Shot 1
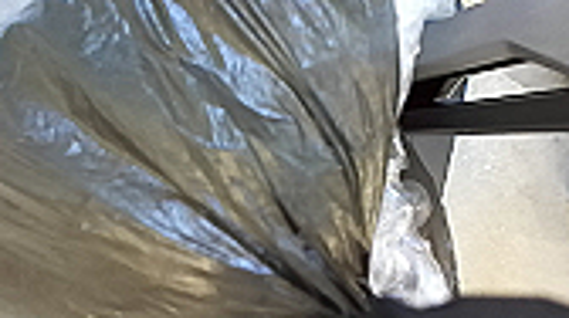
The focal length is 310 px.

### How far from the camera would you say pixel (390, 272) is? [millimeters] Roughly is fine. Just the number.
141

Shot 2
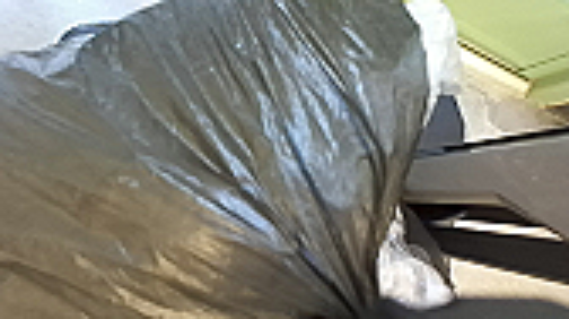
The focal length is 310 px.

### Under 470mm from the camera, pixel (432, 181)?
Yes.

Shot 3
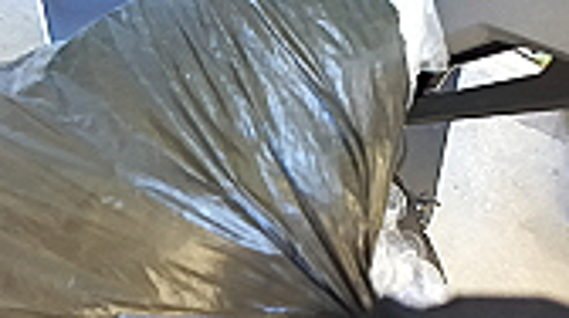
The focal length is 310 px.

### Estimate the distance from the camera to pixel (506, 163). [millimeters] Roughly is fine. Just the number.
1078

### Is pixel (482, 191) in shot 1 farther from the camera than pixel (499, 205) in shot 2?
Yes.

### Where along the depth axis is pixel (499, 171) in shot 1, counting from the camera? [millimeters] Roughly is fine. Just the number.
1036

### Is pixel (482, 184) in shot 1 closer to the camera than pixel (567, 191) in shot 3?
Yes.

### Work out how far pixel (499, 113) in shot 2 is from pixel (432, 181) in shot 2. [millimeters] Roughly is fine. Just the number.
1055

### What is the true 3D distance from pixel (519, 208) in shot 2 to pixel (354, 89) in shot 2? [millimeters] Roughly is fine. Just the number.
134

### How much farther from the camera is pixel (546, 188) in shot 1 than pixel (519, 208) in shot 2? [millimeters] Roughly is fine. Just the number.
936

